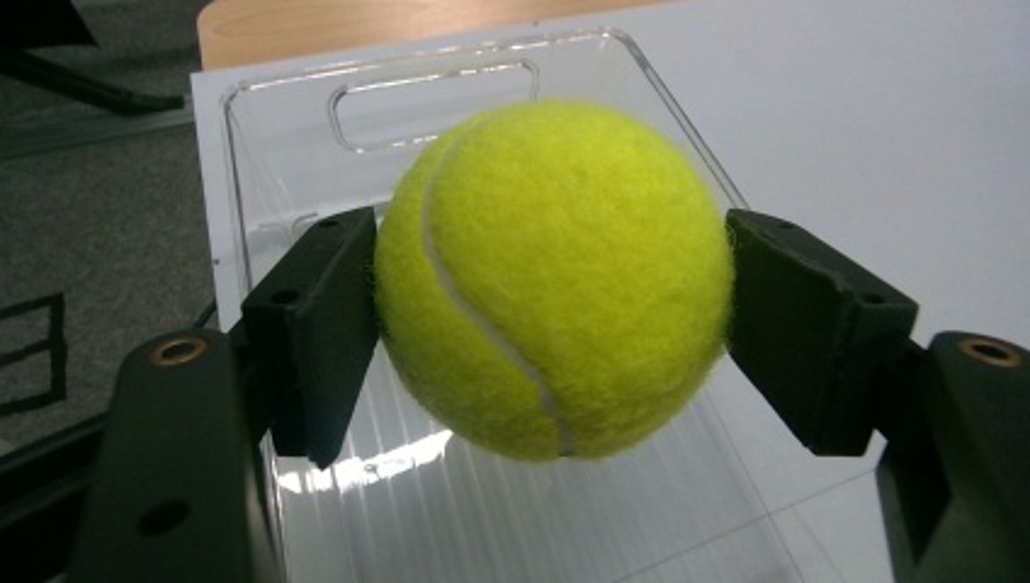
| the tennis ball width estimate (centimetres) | 6.6 |
